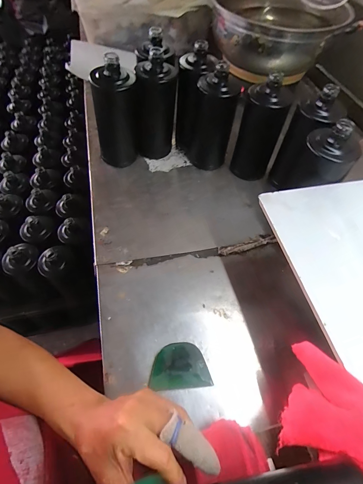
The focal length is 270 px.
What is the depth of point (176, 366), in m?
0.357
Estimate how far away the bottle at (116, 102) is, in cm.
51.5
